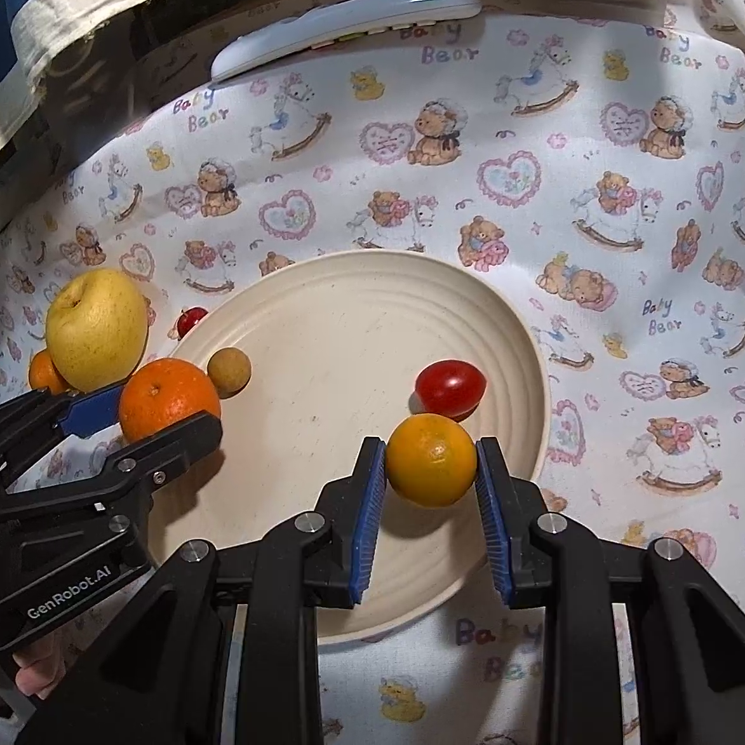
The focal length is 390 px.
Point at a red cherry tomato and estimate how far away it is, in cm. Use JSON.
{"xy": [450, 388], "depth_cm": 15.2}
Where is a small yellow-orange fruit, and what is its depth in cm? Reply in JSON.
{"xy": [430, 460], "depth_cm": 10.6}
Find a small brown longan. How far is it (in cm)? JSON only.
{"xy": [228, 370], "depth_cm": 18.0}
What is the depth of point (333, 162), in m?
0.191
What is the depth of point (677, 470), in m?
0.140
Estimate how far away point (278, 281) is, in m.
0.215
